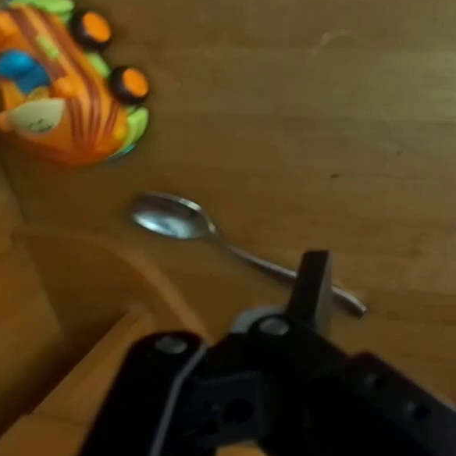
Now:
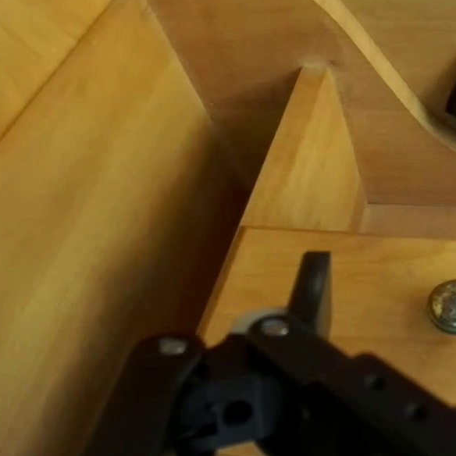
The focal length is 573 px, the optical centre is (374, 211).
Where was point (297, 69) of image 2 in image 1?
[125, 310]
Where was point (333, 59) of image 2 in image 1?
[149, 307]
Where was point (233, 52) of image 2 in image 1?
[83, 295]
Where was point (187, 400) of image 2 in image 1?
on the gripper
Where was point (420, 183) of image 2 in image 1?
hidden
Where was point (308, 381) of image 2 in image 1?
on the gripper
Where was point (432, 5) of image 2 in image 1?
[218, 279]
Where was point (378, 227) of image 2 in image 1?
hidden
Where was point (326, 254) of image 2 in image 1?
on the gripper
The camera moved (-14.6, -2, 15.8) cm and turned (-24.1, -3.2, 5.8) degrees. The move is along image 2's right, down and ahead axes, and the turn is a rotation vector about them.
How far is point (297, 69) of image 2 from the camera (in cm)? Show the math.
Match in image 1: (125, 310)
Lens distortion: small
Corrected for the turn = (125, 310) rotated by (24.1, 3.2, -5.8) degrees = (159, 89)
Shift in x = 159 - 297 = -138 px
Pixels from centre = 159 - 374 = -215 px
Depth = (focal length * move right - pixels from centre * move ahead) / shift = (573 * (-14.6) - (-215) * 15.8) / (-138) = (-8365.8 - (-3397)) / (-138) = -4968.8 / (-138) = 36.0 cm
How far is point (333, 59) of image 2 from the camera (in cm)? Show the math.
Match in image 1: (149, 307)
Lens distortion: small
Corrected for the turn = (149, 307) rotated by (24.1, 3.2, -5.8) degrees = (182, 84)
Shift in x = 182 - 333 = -151 px
Pixels from centre = 182 - 374 = -192 px
Depth = (focal length * move right - pixels from centre * move ahead) / shift = (573 * (-14.6) - (-192) * 15.8) / (-151) = (-8365.8 - (-3033.6)) / (-151) = -5332.2 / (-151) = 35.3 cm
